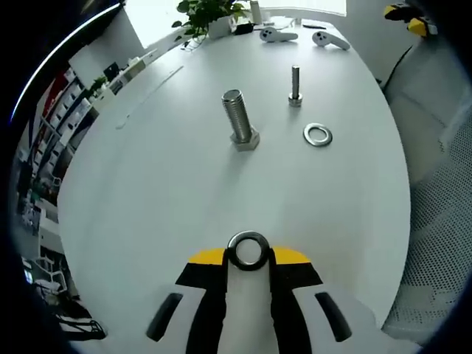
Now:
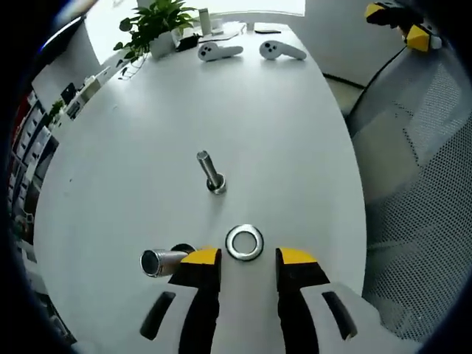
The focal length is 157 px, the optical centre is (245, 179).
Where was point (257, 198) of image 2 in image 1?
[323, 116]
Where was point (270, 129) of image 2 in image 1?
[327, 84]
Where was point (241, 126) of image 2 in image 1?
[306, 80]
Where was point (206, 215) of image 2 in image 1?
[284, 121]
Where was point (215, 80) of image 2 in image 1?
[279, 54]
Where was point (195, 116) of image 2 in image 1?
[267, 71]
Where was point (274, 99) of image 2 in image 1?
[328, 70]
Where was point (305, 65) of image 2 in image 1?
[349, 54]
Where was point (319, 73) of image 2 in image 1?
[361, 61]
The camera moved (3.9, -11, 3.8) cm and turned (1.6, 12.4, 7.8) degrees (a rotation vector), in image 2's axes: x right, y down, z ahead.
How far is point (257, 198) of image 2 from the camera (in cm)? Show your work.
Same point in image 1: (323, 116)
Lens distortion: too large to triangulate
Estimated depth ≈ 16.2 cm
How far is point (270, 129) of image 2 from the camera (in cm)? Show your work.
Same point in image 1: (327, 84)
Lens distortion: too large to triangulate
Estimated depth ≈ 20.5 cm
